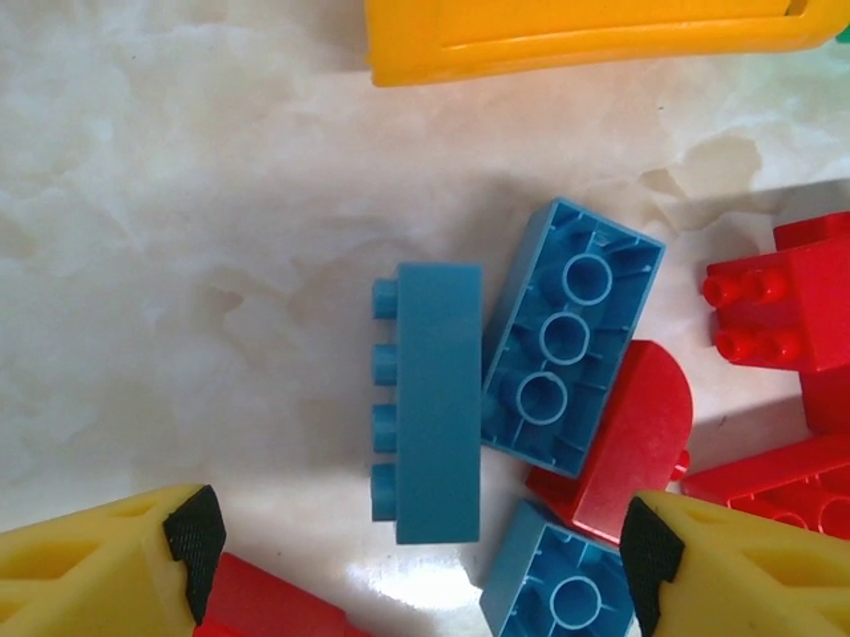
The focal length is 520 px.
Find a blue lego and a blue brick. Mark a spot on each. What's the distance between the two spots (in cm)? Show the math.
Blue lego: pixel (567, 311), depth ≈ 13.5 cm
Blue brick: pixel (555, 584), depth ≈ 12.9 cm
Offset across the image ≈ 6.8 cm
Depth offset = 13.5 - 12.9 = 0.6 cm
Total distance = sqrt(offset across the image^2 + depth offset^2) = sqrt(6.8^2 + 0.6^2) = 6.8 cm
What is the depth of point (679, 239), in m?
0.16
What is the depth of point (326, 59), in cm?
14.7
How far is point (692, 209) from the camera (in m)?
0.16
